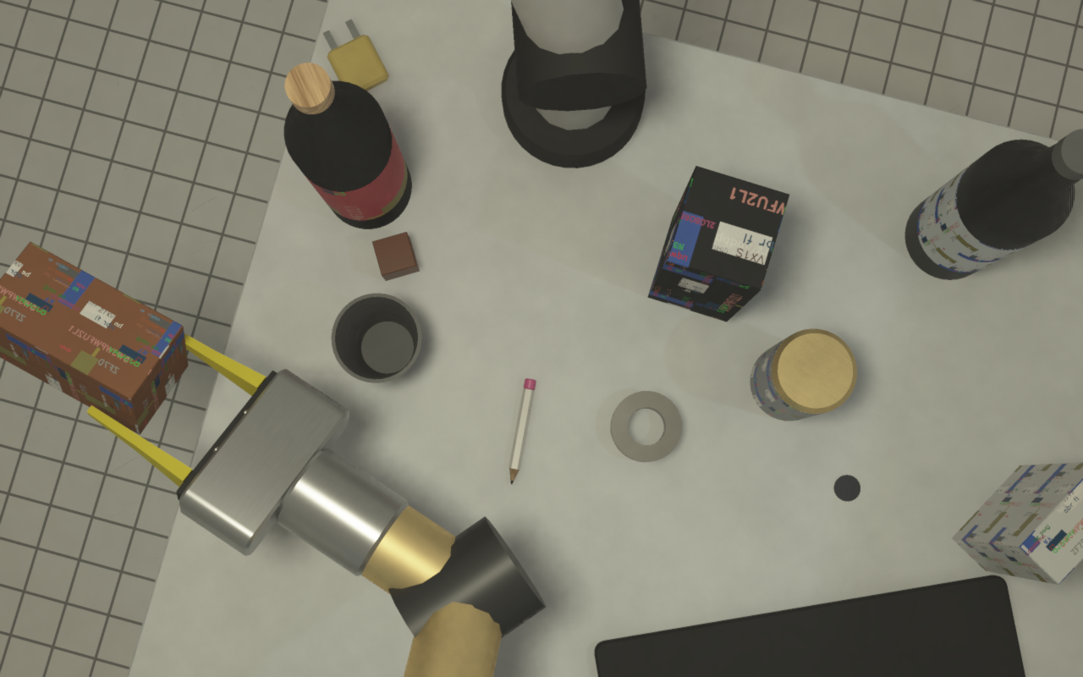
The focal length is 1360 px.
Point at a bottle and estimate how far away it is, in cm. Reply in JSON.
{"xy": [345, 148], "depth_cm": 96.9}
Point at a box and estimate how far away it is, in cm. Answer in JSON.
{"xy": [88, 338], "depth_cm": 94.7}
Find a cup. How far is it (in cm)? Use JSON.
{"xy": [376, 338], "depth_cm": 116.8}
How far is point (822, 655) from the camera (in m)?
1.129
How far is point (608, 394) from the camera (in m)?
1.166
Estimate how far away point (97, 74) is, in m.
1.910
